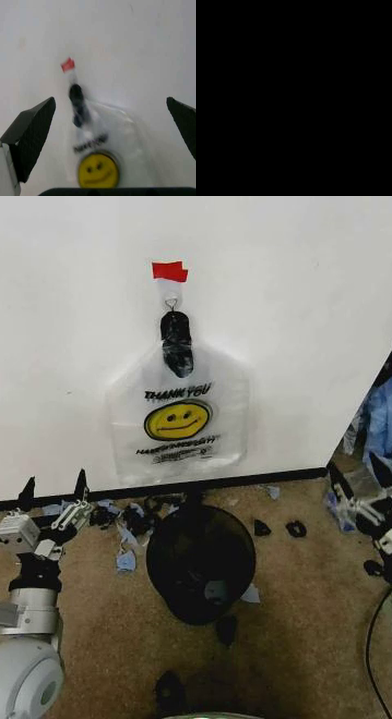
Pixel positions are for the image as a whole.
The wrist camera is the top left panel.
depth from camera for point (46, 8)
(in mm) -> 494 millimeters
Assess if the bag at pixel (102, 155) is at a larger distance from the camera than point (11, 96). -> no
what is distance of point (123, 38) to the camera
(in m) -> 0.416 meters
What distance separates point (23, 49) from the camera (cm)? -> 55.9 centimeters
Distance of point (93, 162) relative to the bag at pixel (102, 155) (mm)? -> 38 millimeters
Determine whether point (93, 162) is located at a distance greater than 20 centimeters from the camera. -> yes
